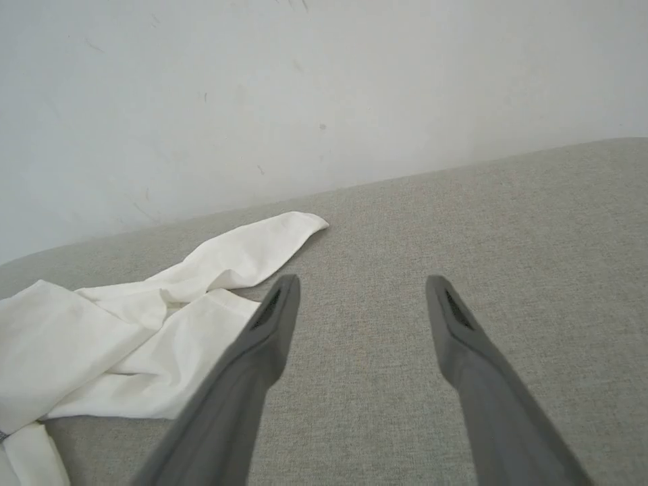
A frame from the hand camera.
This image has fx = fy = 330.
The spot at pixel 355,142 is how far from the camera? Reply in plain English. -> The depth of the spot at pixel 355,142 is 517 mm.
i need the depth for the spot at pixel 60,456
Reply in plain English. -> Relative to the camera, the spot at pixel 60,456 sits at a depth of 244 mm.
Which is further off, the spot at pixel 391,342 or the spot at pixel 19,21? Reply in plain English. -> Between the spot at pixel 391,342 and the spot at pixel 19,21, the object deeper in the scene is the spot at pixel 19,21.
Distance of the spot at pixel 23,225 from the lens? Reply in plain English. -> The spot at pixel 23,225 is at a depth of 727 mm.
Judging from the image, how far is the spot at pixel 60,456 from the spot at pixel 391,342? Reply in plain English. -> Between the spot at pixel 60,456 and the spot at pixel 391,342, the distance is 244 mm.
In this picture, how far from the camera is the spot at pixel 73,424? Reply in plain English. -> In this image, the depth of the spot at pixel 73,424 is roughly 258 mm.
What's the distance from my viewpoint to the spot at pixel 317,195? Reply in plain English. -> The spot at pixel 317,195 is at a depth of 436 mm.
